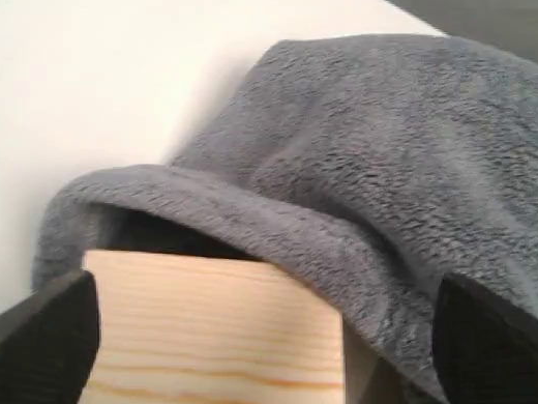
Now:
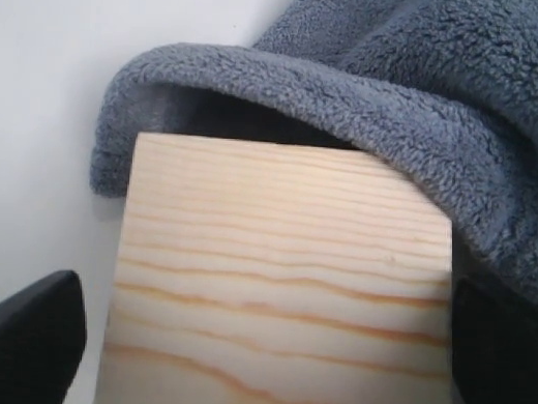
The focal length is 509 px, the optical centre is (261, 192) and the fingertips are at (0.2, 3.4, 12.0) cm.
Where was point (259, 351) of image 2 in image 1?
out of view
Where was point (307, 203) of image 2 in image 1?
[232, 304]
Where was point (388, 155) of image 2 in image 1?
[290, 269]
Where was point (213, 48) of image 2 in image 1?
[143, 176]
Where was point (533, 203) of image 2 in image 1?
[403, 297]
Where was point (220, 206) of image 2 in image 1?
[157, 312]
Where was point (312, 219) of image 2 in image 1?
[237, 317]
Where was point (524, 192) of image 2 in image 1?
[395, 288]
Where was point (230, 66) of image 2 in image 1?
[159, 195]
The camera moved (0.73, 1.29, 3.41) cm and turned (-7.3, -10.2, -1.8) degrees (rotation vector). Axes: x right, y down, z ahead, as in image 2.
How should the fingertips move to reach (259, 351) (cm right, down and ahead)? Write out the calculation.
In image 1: out of view, so can't triangulate
Depth ~ 10.8 cm
Right of the camera = (x - centre x) * depth / focal length = (259 - 261) * 10.8 / 509 = 0.0 cm
Down from the camera = (y - centre y) * depth / focal length = (351 - 192) * 10.8 / 509 = 3.4 cm
Offset = (right, down, depth) - fingertips = (0.0, 3.4, 10.8) - (0.2, 3.4, 12.0) = (-0.2, 0.0, -1.2) cm
Between the fingers? yes
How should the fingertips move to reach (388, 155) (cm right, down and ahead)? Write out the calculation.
In image 1: (290, 269)
Lens distortion: small
Without the rotation = (290, 269) rotated by (7.3, 10.2, 1.8) degrees = (381, 207)
Shift in y = 207 - 155 = 52 px
Pixels from centre = 207 - 192 = 15 px
Depth = (focal length * move down - pixels from centre * move ahead) / shift = (509 * 1.29 - 15 * 3.41) / 52 = (656.61 - 51.15) / 52 = 605.46 / 52 = 11.6 cm
Right of the camera = (x - centre x) * depth / focal length = (388 - 261) * 11.6 / 509 = 2.9 cm
Down from the camera = (y - centre y) * depth / focal length = (155 - 192) * 11.6 / 509 = -0.8 cm
Offset = (right, down, depth) - fingertips = (2.9, -0.8, 11.6) - (0.2, 3.4, 12.0) = (2.7, -4.2, -0.4) cm
Between the fingers? no
